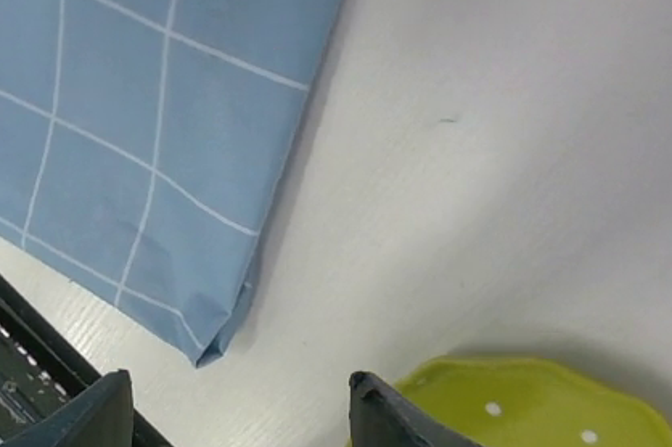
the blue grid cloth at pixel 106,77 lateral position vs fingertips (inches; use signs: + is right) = -3.2
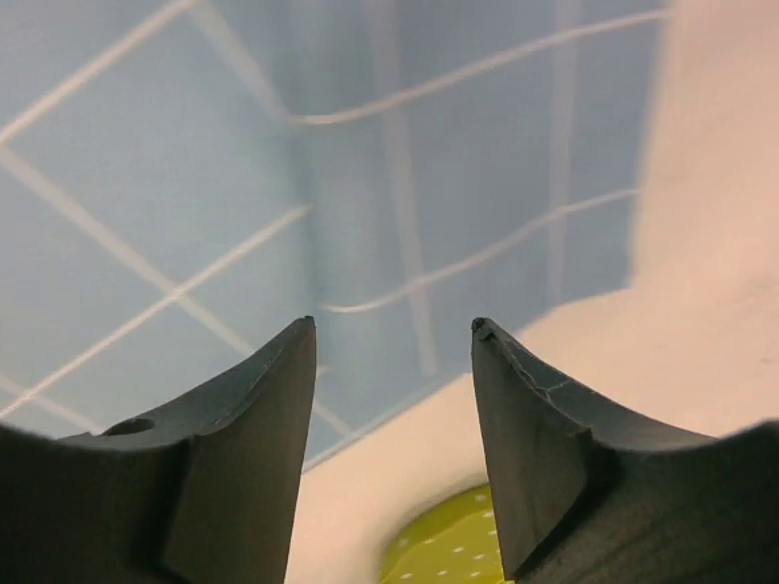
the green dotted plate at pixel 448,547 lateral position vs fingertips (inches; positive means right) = 1.6
